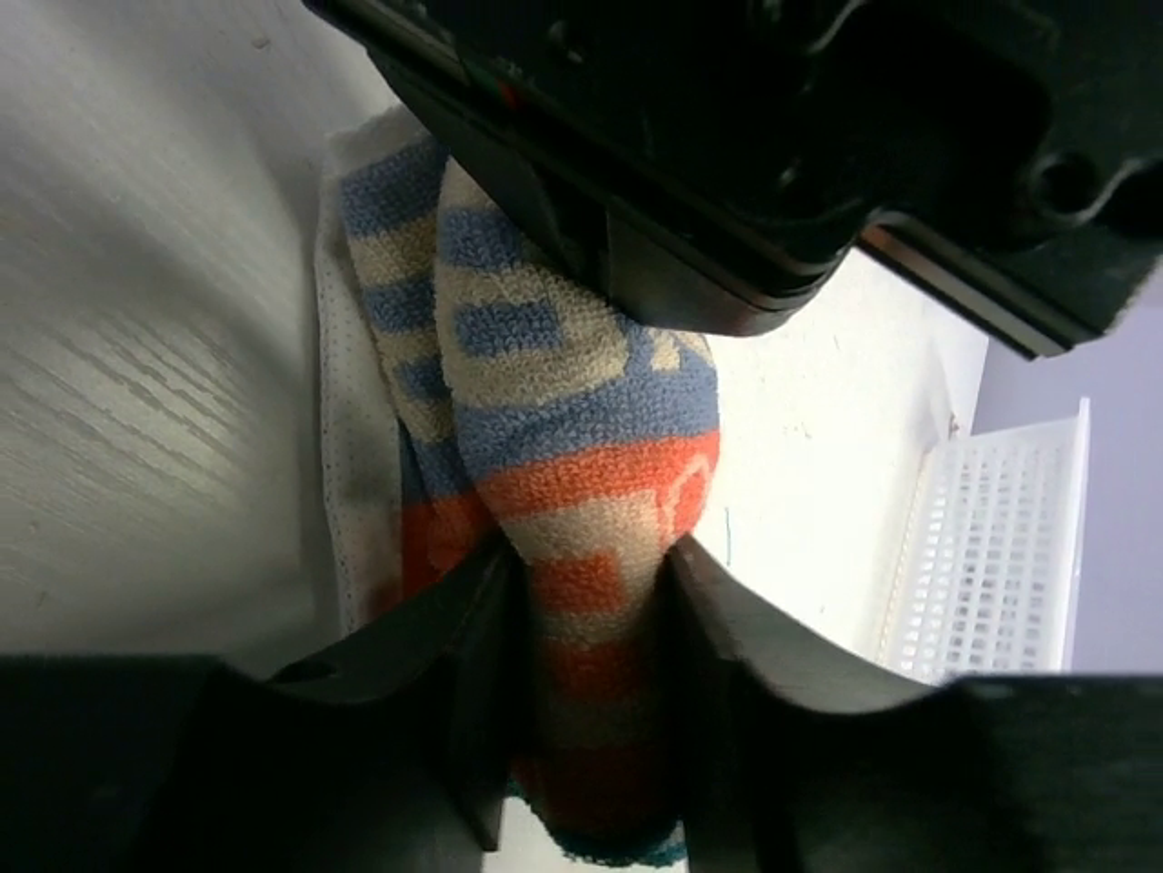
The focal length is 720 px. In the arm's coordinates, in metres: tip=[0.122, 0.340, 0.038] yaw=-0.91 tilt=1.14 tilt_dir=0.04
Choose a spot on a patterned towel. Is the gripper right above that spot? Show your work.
Patterned towel: pixel (558, 419)
Spot straight below the gripper: (479, 519)
Offset right in the picture ≈ -0.036 m (as if seen from straight overhead; perspective puts the point's pixel right of the landing spot)
Offset up in the picture ≈ 0.024 m
Picture right, in the arm's axes = (cos(yaw), sin(yaw)) = (cos(-0.91), sin(-0.91)) = (0.614, -0.790)
Picture up, in the arm's axes = (-sin(yaw), cos(yaw)) = (0.790, 0.614)
Move = offset right · picture right + offset up · picture up = -0.036 · (0.614, -0.790) + 0.024 · (0.790, 0.614) = (-0.003, 0.043) m
New position = tip + move = (0.122, 0.340) + (-0.003, 0.043) = (0.119, 0.383) m
Length of the move = √((-0.003)² + 0.043²) = 0.043 m
Lined up (within 0.02 m)? 0.043 ≥ 0.02, so no
